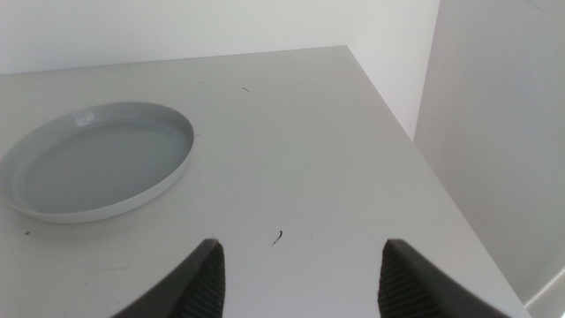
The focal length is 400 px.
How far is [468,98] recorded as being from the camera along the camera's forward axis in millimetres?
586

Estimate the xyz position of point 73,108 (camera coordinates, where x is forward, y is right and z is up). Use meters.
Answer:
(0.508, -0.264, 0.063)

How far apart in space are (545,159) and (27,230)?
0.532 metres

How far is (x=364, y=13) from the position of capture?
610mm

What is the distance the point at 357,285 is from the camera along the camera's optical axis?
290 mm

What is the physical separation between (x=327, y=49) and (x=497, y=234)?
368 mm

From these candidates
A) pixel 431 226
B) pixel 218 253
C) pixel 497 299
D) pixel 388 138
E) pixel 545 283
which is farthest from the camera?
pixel 545 283

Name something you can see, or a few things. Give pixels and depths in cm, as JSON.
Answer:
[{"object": "grey bowl", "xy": [97, 159], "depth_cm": 41.6}]

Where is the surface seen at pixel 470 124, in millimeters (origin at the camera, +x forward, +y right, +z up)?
(590, 275, 50)

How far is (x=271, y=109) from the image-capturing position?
49.1cm

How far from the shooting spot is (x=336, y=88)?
53.0 cm

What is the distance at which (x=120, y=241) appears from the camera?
330 mm

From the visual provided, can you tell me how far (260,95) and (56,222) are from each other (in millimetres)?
278

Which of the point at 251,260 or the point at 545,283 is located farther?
the point at 545,283

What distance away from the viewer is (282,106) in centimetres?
49.6

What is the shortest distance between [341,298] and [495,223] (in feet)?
1.227

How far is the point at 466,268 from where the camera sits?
30.0 cm

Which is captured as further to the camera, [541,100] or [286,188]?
[541,100]
